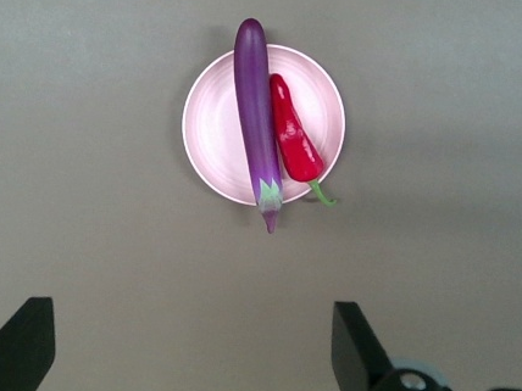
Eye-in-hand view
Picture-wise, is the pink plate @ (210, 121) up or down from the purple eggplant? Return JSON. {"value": "down"}
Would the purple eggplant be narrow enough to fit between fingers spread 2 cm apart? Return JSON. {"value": false}
